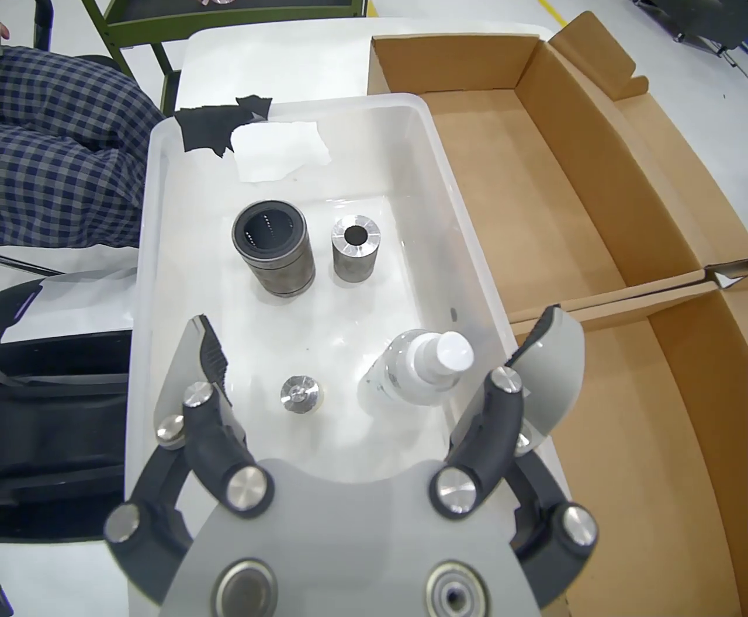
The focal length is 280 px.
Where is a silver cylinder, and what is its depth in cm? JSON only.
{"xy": [269, 234], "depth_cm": 22.6}
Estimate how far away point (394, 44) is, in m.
0.287
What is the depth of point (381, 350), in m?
0.239
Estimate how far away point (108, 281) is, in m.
0.493
